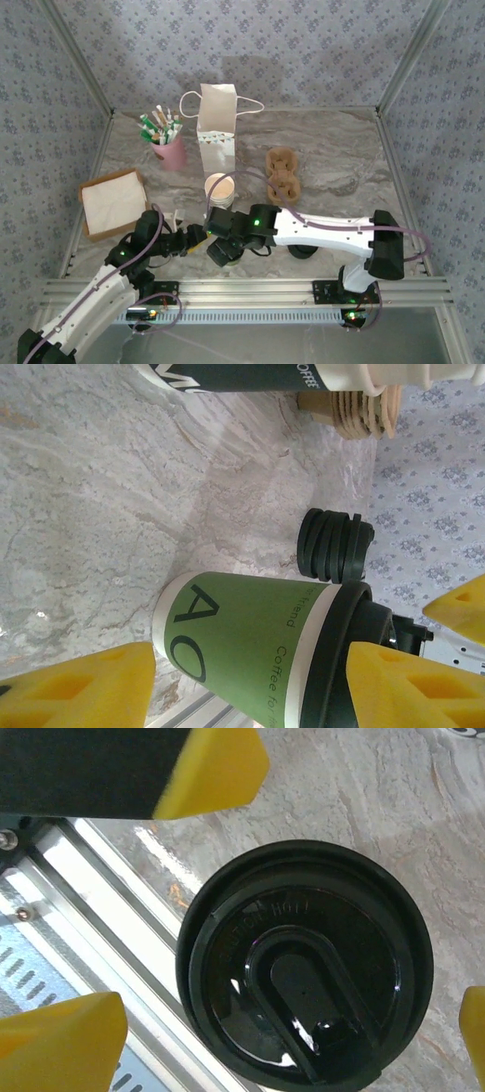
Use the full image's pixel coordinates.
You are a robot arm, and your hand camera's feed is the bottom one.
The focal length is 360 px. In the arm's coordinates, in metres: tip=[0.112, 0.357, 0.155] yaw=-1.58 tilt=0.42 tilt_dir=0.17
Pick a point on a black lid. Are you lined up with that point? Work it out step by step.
Black lid: at (302, 962)
Spot straight below the gripper: (296, 990)
Gap right in the image ~ 0.002 m
Gap up in the image ~ 0.008 m
Image right, in the arm's axes = (cos(yaw), sin(yaw)) = (cos(-1.58), sin(-1.58)) = (-0.009, -1.000)
Image up, in the arm's axes = (-sin(yaw), cos(yaw)) = (1.000, -0.009)
Move = gap right * image right + gap up * image up = 0.002 * (-0.009, -1.000) + 0.008 * (1.000, -0.009) = (0.008, -0.002) m
Goal = tip + move = (0.112, 0.357) + (0.008, -0.002) = (0.120, 0.355) m
Distance to move = sqrt(0.008**2 + (-0.002)**2) = 0.008 m
Lined up (within 0.02 m)? 0.008 < 0.02, so yes
